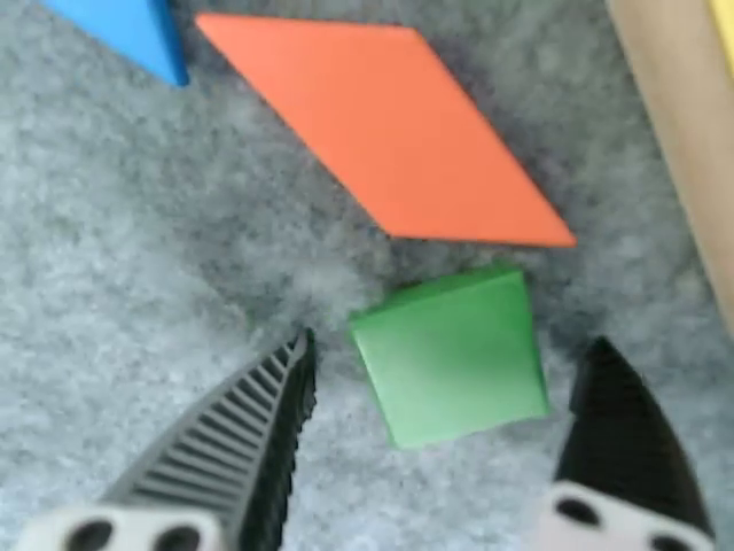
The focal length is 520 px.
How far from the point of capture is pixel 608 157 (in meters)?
0.099

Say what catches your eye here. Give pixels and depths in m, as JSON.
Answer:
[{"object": "green square", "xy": [450, 370], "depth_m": 0.103}]

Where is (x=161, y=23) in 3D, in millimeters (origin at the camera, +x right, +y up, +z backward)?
(-32, 40, -82)

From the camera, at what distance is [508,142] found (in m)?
0.097

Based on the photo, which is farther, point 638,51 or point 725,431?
point 725,431

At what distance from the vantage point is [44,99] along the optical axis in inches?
3.65

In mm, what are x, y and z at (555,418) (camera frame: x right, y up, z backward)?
(45, -34, -124)

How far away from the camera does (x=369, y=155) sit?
0.290 ft

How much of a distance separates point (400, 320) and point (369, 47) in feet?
0.157

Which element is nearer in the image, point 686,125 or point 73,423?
point 686,125

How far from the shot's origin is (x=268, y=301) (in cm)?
11.0

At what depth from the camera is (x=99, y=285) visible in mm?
108

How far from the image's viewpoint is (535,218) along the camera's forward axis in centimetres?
9.3

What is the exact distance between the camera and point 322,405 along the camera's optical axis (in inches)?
4.79

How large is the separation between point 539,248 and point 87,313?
9.6cm

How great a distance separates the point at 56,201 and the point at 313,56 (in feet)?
0.191

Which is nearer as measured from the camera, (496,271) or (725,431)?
(496,271)
